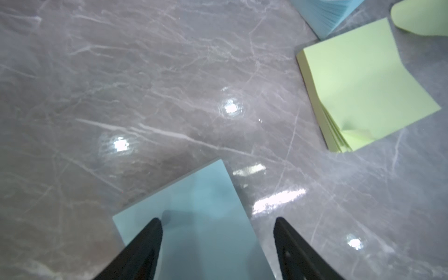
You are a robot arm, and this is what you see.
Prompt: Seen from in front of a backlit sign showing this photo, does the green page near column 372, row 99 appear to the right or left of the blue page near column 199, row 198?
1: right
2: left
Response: 1

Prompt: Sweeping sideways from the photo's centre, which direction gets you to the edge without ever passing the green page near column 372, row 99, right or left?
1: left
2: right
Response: 1

